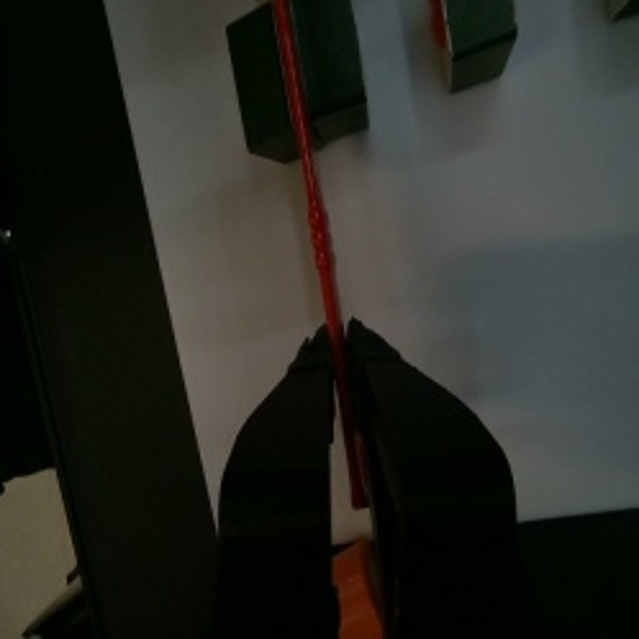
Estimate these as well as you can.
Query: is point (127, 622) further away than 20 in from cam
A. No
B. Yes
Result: A
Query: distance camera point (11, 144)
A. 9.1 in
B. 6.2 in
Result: A
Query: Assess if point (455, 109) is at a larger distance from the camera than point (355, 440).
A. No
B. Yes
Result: B
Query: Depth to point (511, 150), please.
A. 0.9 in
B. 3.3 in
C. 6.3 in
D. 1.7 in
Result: C
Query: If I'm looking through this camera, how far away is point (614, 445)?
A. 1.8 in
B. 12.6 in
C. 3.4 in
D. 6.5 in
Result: D
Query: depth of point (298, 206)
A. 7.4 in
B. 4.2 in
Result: A
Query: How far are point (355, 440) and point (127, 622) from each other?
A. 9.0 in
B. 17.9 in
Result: A
